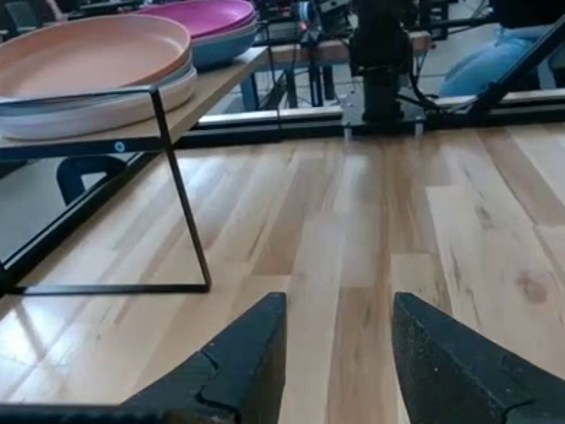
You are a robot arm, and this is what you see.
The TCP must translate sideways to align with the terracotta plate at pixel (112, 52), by 19.4 centimeters left.
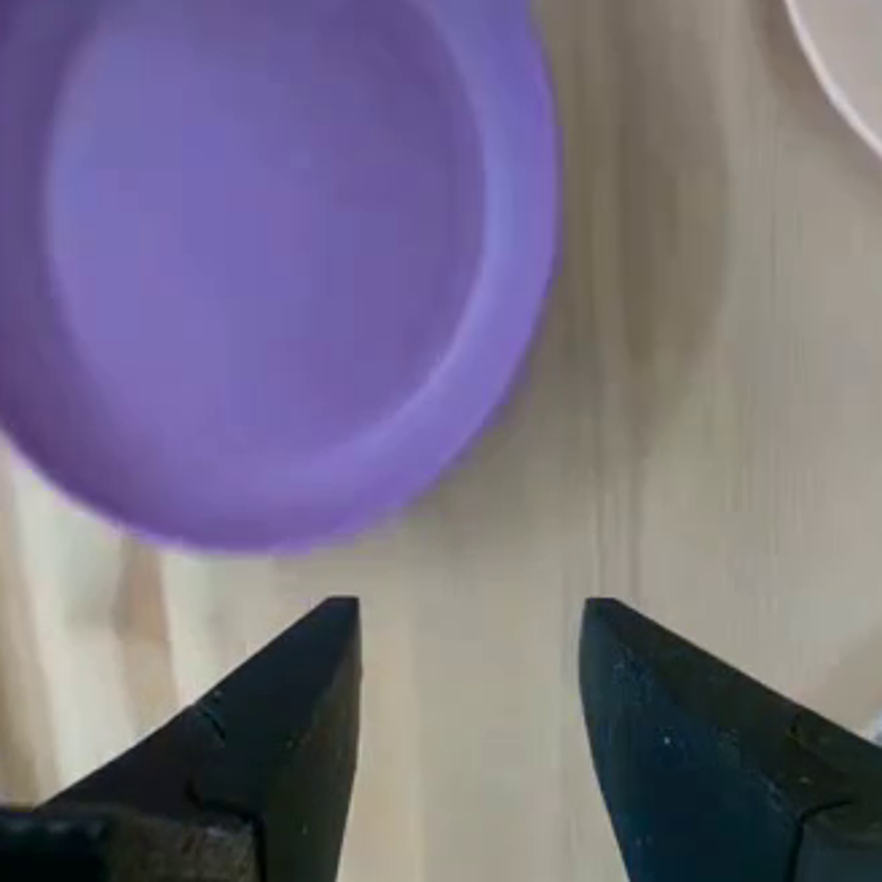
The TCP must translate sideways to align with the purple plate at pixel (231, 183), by 6.1 centimeters left.
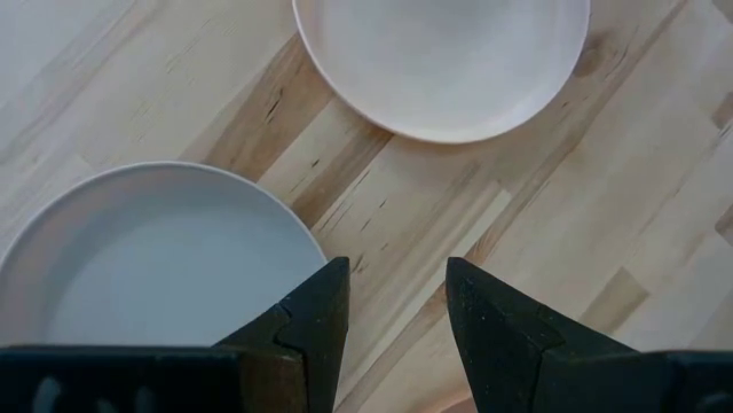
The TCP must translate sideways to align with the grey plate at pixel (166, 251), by 13.2 centimeters left.
